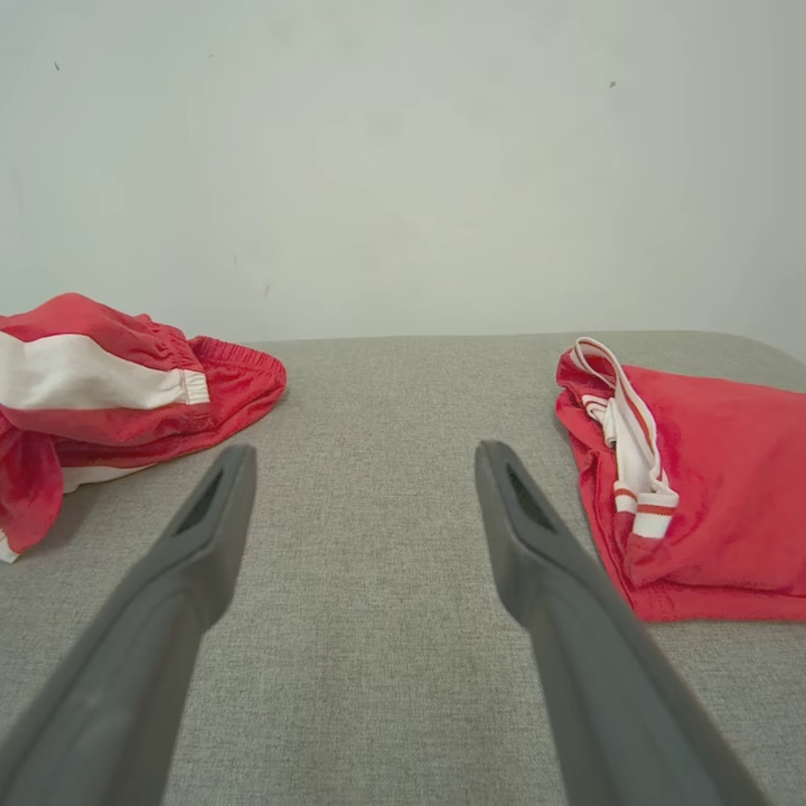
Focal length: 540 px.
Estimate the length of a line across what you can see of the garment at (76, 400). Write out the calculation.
True size ≈ 12.3 cm
Endpoints: (29, 549), (106, 307)
Size in pixels = √((106 - 29)² + (549 - 307)²) = 254 px
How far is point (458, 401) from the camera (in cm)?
36.4
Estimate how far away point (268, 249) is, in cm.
63.3
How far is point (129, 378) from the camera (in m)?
0.273
